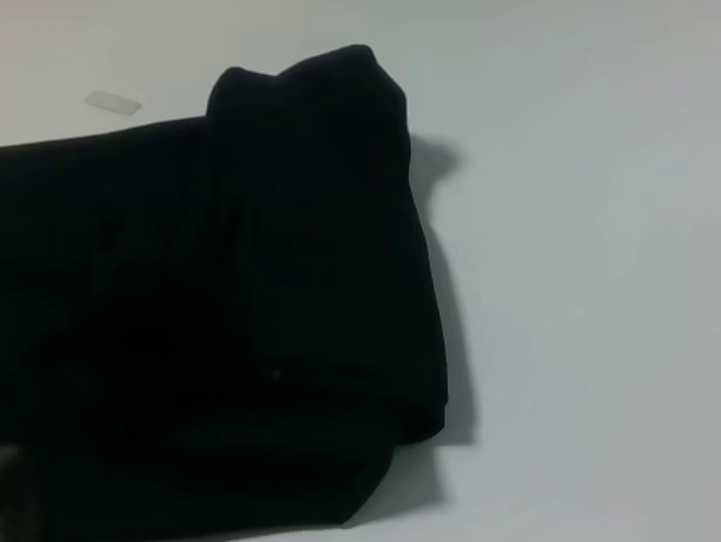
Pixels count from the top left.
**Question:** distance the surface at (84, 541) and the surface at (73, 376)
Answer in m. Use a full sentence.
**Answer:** A string stretched from the surface at (84, 541) to the surface at (73, 376) would measure 0.070 meters.

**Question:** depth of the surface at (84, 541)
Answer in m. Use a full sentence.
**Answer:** The surface at (84, 541) has a depth from the camera of 0.390 meters.

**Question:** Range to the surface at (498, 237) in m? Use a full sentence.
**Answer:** The surface at (498, 237) lies at roughly 0.492 meters from the camera.

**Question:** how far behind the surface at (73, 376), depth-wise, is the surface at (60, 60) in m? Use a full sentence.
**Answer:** The extra depth of the surface at (60, 60) over the surface at (73, 376) is 0.173 meters.

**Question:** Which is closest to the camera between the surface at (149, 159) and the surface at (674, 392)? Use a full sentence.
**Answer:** Between the surface at (674, 392) and the surface at (149, 159), the nearer to the camera turns out to be the surface at (674, 392).

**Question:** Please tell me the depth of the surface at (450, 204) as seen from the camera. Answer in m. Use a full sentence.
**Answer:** The distance from the camera to the surface at (450, 204) comes out to 0.507 meters.

